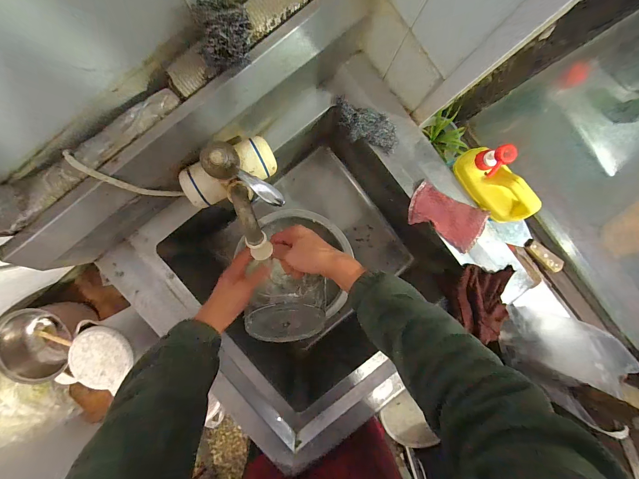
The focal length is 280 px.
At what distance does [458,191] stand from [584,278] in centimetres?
45.5

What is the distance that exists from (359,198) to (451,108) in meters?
0.292

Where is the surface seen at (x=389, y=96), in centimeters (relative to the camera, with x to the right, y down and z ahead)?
(12.4, -25.4, 50.4)

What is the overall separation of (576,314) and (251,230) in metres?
0.823

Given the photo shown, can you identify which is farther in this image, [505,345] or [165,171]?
[505,345]

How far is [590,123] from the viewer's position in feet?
2.701

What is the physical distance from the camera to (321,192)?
2.471ft

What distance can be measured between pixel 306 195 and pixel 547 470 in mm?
640

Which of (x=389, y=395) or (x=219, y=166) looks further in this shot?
(x=389, y=395)

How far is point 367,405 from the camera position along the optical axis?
53.4cm

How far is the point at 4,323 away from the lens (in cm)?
65.2

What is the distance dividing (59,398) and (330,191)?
35.57 inches

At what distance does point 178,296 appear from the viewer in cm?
51.4

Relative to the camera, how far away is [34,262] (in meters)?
0.377

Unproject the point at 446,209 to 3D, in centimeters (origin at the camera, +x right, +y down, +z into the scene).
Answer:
(22.9, -5.3, 51.0)

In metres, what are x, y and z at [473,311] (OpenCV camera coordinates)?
(0.275, 0.128, 0.506)

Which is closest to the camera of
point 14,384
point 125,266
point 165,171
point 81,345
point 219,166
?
point 219,166

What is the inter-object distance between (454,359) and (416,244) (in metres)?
0.433

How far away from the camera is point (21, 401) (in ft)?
2.201

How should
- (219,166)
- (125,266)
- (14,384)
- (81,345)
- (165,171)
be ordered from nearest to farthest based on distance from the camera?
(219,166) → (165,171) → (125,266) → (81,345) → (14,384)

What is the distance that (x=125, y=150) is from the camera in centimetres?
36.1

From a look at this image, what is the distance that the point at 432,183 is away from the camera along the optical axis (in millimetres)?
510
